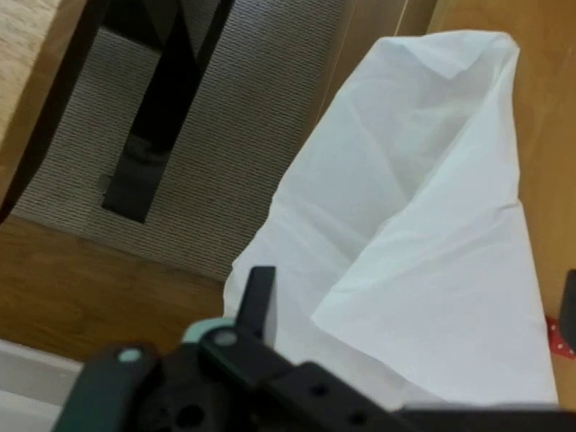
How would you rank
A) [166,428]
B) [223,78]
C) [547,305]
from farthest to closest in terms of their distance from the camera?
1. [223,78]
2. [547,305]
3. [166,428]

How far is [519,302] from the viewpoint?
243 mm

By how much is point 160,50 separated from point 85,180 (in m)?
0.27

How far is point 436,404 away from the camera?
24.2cm

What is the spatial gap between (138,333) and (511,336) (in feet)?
2.82

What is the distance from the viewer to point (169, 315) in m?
1.00

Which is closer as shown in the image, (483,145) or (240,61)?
(483,145)

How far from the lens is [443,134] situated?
0.792 feet

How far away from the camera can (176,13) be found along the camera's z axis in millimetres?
624

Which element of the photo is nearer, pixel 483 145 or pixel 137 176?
pixel 483 145

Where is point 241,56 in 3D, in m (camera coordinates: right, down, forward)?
(-0.082, -0.286, 0.967)

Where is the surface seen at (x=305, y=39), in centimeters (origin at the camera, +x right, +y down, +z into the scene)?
(3.2, -32.3, 97.9)

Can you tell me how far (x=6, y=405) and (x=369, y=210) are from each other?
77.8 cm

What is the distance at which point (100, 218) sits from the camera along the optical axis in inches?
38.04

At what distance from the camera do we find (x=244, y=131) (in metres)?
0.97

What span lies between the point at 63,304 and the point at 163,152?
13.52 inches

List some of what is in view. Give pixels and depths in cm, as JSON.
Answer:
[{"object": "napkin", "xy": [430, 272], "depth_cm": 23.3}]

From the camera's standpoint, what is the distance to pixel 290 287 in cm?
23.7
